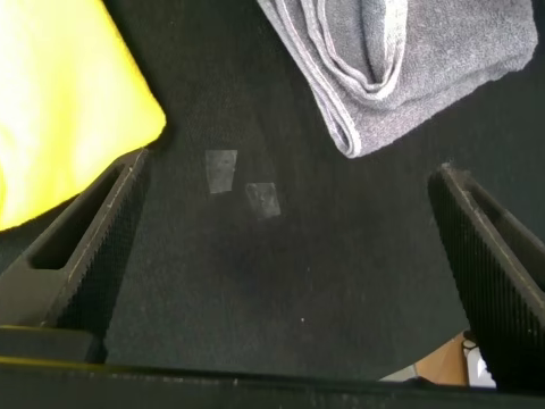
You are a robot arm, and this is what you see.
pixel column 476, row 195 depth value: 0.106 m
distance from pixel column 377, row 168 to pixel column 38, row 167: 0.222 m
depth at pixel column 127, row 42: 0.217 m
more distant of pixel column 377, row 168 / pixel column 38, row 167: pixel column 377, row 168
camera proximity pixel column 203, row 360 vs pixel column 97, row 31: pixel column 97, row 31
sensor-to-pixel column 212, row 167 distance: 0.241 m
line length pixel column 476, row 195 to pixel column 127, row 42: 0.207 m
